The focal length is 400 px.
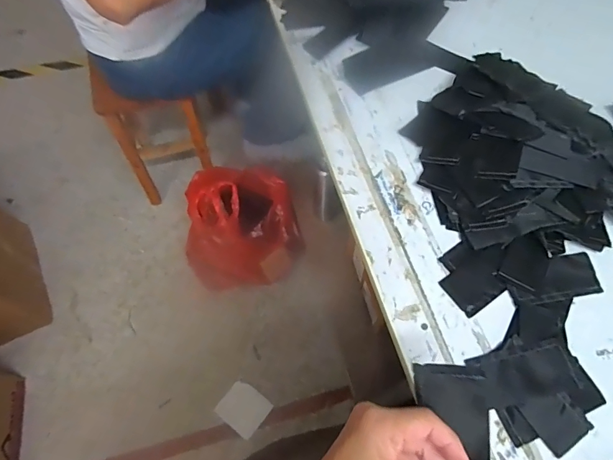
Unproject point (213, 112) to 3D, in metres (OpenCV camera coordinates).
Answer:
(-0.354, -0.446, 1.565)

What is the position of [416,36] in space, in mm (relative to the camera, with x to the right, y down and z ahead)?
(187, -325, 686)

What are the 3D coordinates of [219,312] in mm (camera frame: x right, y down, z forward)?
(-272, 260, 1252)

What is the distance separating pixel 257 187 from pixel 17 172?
42.36 inches

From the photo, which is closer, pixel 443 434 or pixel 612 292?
pixel 443 434

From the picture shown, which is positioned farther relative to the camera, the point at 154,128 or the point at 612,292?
the point at 154,128

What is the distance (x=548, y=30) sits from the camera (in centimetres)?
73.2

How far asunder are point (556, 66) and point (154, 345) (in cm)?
122.9

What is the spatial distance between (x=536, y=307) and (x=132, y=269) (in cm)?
123.5

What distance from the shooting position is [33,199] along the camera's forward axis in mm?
1523

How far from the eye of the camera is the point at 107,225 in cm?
141.9

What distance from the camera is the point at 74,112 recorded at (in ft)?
5.529

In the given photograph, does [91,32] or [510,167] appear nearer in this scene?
[510,167]

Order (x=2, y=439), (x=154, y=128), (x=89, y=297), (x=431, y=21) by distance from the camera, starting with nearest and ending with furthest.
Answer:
(x=431, y=21), (x=2, y=439), (x=89, y=297), (x=154, y=128)

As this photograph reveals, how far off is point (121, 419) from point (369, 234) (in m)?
0.993

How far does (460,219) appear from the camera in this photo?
51.1cm

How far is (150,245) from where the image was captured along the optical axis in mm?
1398

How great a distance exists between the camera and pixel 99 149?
157.9 centimetres

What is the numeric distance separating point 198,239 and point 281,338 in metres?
0.392

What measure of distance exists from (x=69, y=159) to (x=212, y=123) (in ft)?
1.881

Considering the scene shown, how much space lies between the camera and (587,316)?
1.526 feet

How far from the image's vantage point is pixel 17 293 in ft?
3.825

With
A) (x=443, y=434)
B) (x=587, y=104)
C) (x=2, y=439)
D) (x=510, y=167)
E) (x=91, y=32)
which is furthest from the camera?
(x=2, y=439)
